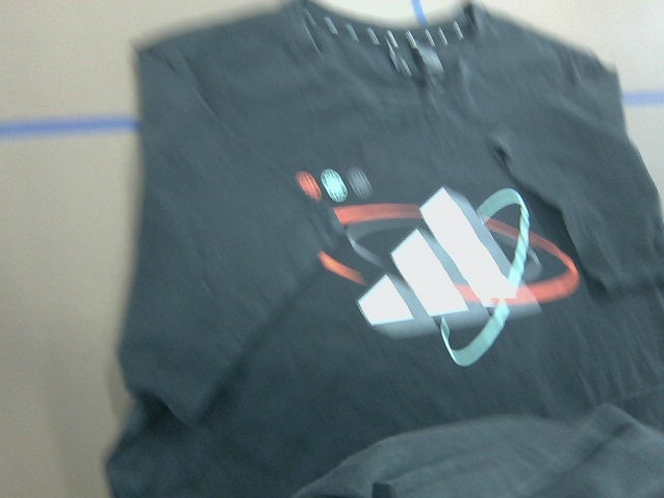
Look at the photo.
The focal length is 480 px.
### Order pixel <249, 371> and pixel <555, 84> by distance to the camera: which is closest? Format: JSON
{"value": "pixel <249, 371>"}

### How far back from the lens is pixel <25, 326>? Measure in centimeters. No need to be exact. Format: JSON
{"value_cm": 32}

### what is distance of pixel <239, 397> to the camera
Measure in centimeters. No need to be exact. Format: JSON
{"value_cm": 34}

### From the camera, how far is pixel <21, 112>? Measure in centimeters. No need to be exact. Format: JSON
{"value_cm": 36}

